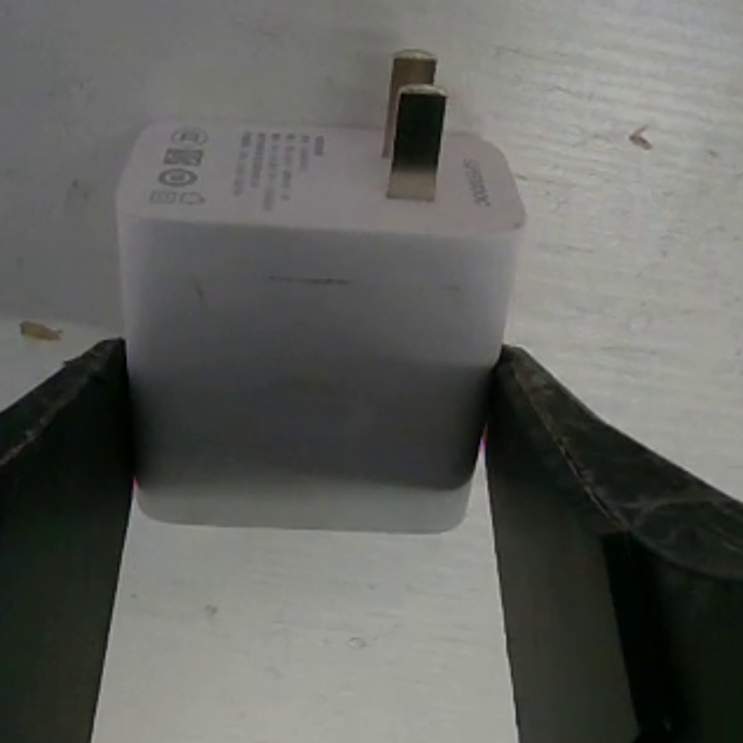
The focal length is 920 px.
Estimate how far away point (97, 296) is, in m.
0.159
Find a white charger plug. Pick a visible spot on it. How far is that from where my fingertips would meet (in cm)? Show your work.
Where the fingertips would meet: at (314, 368), depth: about 14.9 cm
White charger plug: at (315, 277), depth: about 12.0 cm
Ahead = object depth - fingertip depth = 12.0 - 14.9 = -2.9 cm
Right of the fingertips: about 0.1 cm
Down from the fingertips: about -1.5 cm
Distance = sqrt(ahead^2 + right^2 + down^2) = sqrt((-2.9)^2 + 0.1^2 + (-1.5)^2) = 3.3 cm
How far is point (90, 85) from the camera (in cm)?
13.8
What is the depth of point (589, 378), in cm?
17.1
